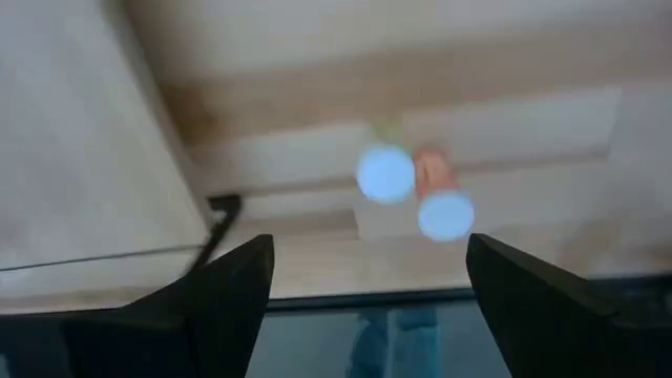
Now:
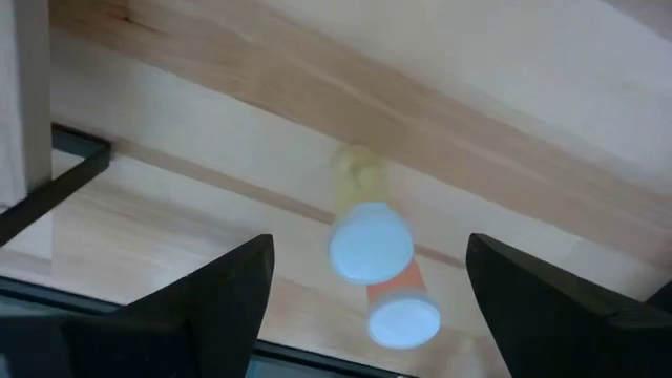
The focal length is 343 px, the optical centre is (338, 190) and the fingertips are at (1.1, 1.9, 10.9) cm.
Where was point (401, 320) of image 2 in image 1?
[442, 214]
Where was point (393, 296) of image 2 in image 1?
[427, 199]
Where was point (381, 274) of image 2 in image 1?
[406, 187]
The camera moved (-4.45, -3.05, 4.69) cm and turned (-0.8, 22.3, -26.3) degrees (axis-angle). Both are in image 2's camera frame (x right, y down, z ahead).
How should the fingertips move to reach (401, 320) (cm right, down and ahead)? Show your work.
In image 1: (442, 214)
Lens distortion: small
With the camera's turn undone = (442, 214) rotated by (0.8, -22.3, 26.3) degrees = (290, 221)
Disparity in x = 290 - 401 = -111 px
Pixels from centre = 290 - 338 = -48 px
Depth = (focal length × move right - pixels from centre × move ahead) / disparity = (343 × (-4.45) - (-48) × 4.69) / (-111) = (-1526.35 - (-225.12)) / (-111) = -1301.23 / (-111) = 11.7 cm
Right of the camera = (x - centre x) × depth / focal length = (401 - 338) × 11.7 / 343 = 2.1 cm
Down from the camera = (y - centre y) × depth / focal length = (320 - 190) × 11.7 / 343 = 4.4 cm
From the fingertips = (right, down, depth) - fingertips = (2.1, 4.4, 11.7) - (1.1, 1.9, 10.9) = (1.0, 2.5, 0.8) cm
Would closing now pinch that exact spot? no
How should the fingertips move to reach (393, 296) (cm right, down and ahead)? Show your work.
In image 1: (427, 199)
Lens distortion: small
With the camera's turn undone = (427, 199) rotated by (0.8, -22.3, 26.3) degrees = (284, 202)
Disparity in x = 284 - 393 = -109 px
Pixels from centre = 284 - 338 = -54 px
Depth = (focal length × move right - pixels from centre × move ahead) / disparity = (343 × (-4.45) - (-54) × 4.69) / (-109) = (-1526.35 - (-253.26)) / (-109) = -1273.09 / (-109) = 11.7 cm
Right of the camera = (x - centre x) × depth / focal length = (393 - 338) × 11.7 / 343 = 1.9 cm
Down from the camera = (y - centre y) × depth / focal length = (296 - 190) × 11.7 / 343 = 3.6 cm
From the fingertips = (right, down, depth) - fingertips = (1.9, 3.6, 11.7) - (1.1, 1.9, 10.9) = (0.8, 1.7, 0.8) cm
Would closing now pinch that exact spot? no
